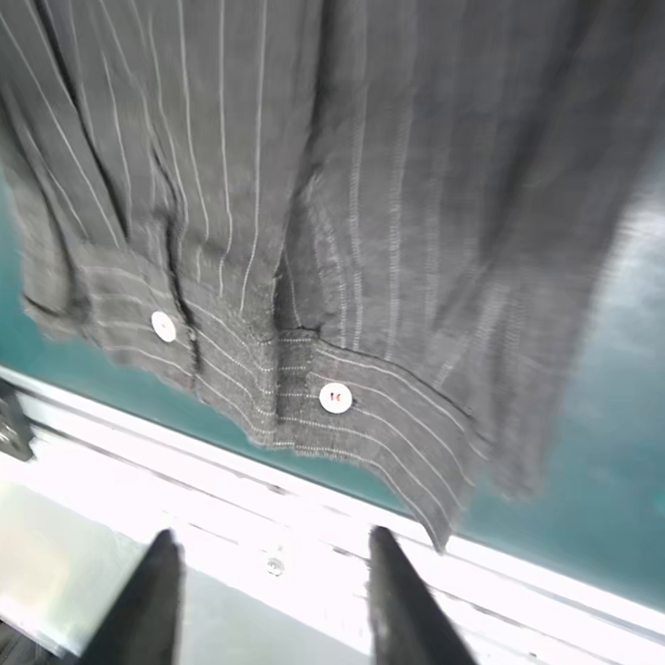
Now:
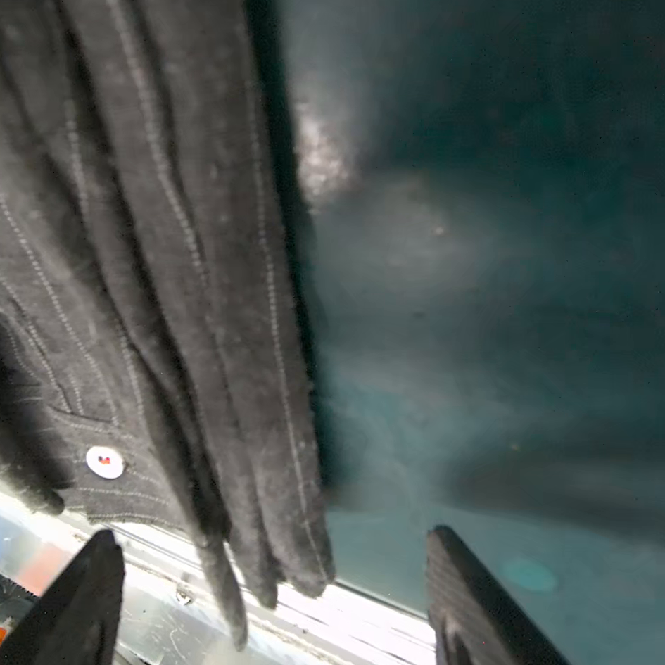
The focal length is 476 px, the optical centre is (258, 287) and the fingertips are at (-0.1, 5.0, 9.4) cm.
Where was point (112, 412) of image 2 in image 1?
[388, 348]
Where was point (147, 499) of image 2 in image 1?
[354, 436]
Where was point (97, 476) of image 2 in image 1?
[324, 410]
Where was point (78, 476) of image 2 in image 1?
[303, 410]
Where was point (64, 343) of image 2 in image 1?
[380, 289]
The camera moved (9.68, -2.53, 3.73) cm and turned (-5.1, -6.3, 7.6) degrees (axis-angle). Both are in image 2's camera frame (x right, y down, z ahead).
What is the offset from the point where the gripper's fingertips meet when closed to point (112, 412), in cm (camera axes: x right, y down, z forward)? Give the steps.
In image 1: (388, 348)
Lens distortion: small
Without the rotation = (388, 348) rotated by (5.1, 6.3, -7.6) degrees = (450, 285)
Parallax in x = 450 - 112 = 338 px
Pixels from centre = 450 - 258 = 192 px
Depth = (focal length * move right - pixels from centre * move ahead) / parallax = (476 * 9.68 - 192 * 3.73) / 338 = (4607.68 - 716.16) / 338 = 3891.52 / 338 = 11.5 cm
Right of the camera: about -3.5 cm
Down from the camera: about 2.8 cm
Offset = (right, down, depth) - fingertips = (-3.5, 2.8, 11.5) - (-0.1, 5.0, 9.4) = (-3.4, -2.2, 2.1) cm
Between the fingers? no
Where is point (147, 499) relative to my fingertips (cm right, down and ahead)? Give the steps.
In image 1: (354, 436)
Lens distortion: small
Without the rotation = (354, 436) rotated by (5.1, 6.3, -7.6) degrees = (423, 377)
Parallax in x = 423 - 147 = 276 px
Pixels from centre = 423 - 258 = 165 px
Depth = (focal length * move right - pixels from centre * move ahead) / parallax = (476 * 9.68 - 165 * 3.73) / 276 = (4607.68 - 615.45) / 276 = 3992.23 / 276 = 14.5 cm
Right of the camera: about -3.4 cm
Down from the camera: about 6.1 cm
Offset = (right, down, depth) - fingertips = (-3.4, 6.1, 14.5) - (-0.1, 5.0, 9.4) = (-3.3, 1.1, 5.1) cm
Between the fingers? no
